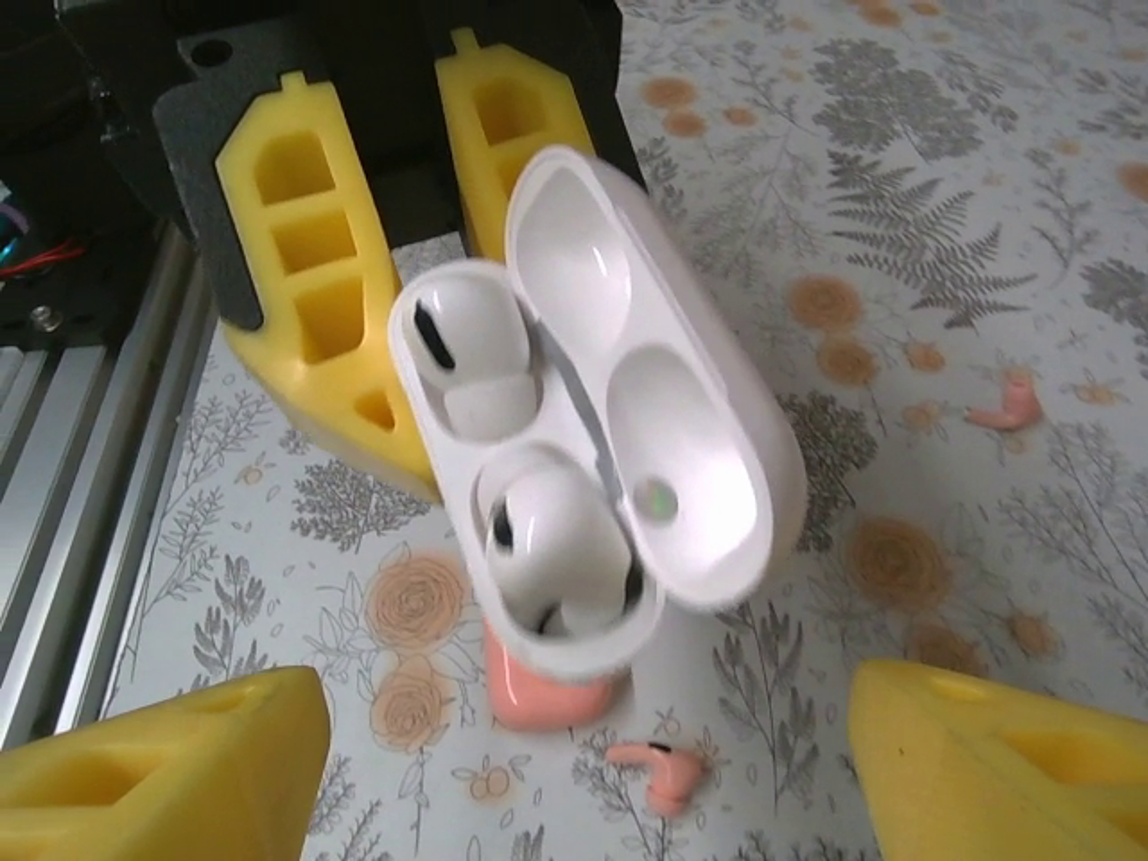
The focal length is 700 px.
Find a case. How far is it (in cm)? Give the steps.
Pixel: (655, 402)
Endpoints: (441, 491), (725, 327)
Size in the image = √((725 - 441)² + (491 - 327)²) = 328 px
True size ≈ 4.0 cm
Depth = focal length · true size / size in the image = 700 · 4.0 / 328 = 8.5 cm
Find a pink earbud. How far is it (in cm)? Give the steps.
Pixel: (675, 770)
Endpoints: (639, 743), (689, 799)
Size in the image = √((689 - 639)² + (799 - 743)²) = 75 px
True size ≈ 2.4 cm
Depth = focal length · true size / size in the image = 700 · 2.4 / 75 = 22.4 cm
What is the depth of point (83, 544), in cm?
29.9
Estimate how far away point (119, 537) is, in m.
0.30
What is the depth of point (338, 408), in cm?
9.8
